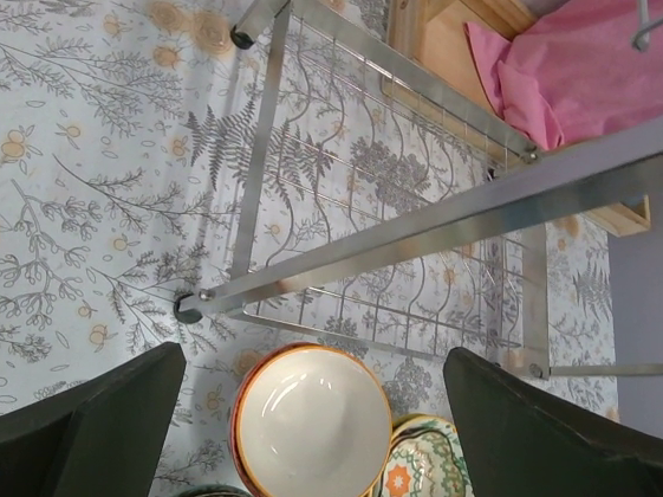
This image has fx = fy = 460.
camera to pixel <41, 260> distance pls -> Roughly 0.303 m from the viewpoint.
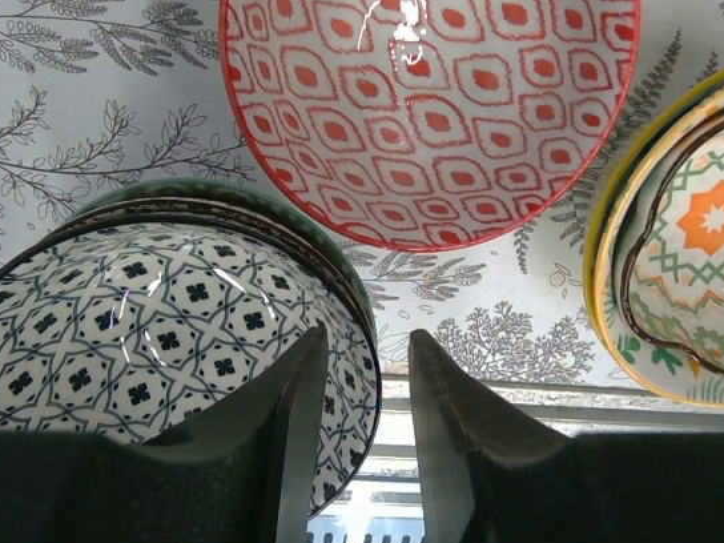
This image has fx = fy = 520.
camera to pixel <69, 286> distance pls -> Roughly 0.155 m from the viewpoint.
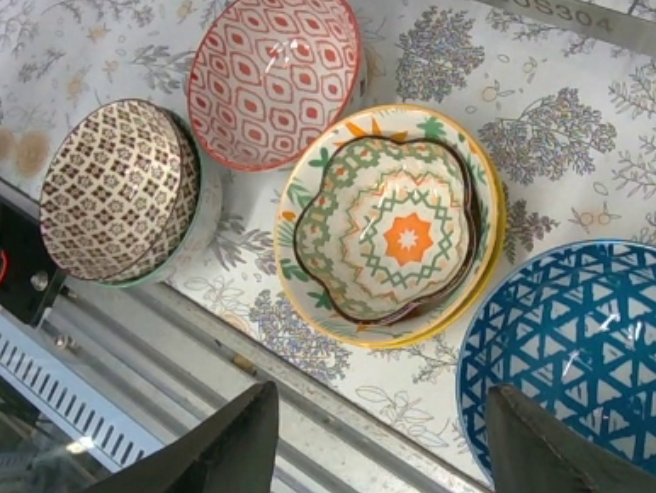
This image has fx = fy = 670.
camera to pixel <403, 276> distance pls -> Roughly 0.355 m from the viewpoint.
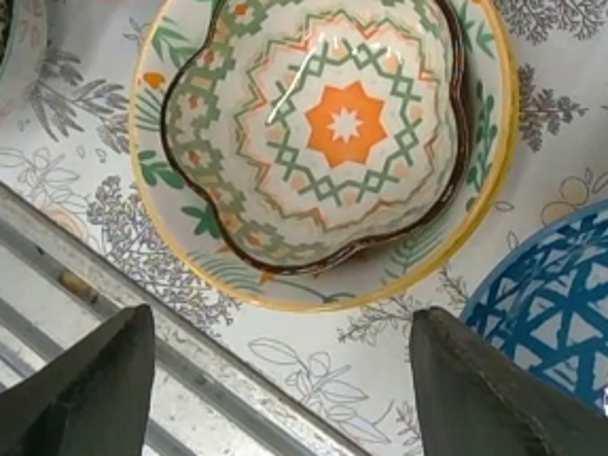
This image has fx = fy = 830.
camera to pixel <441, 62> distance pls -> Roughly 0.252 m from the viewpoint.
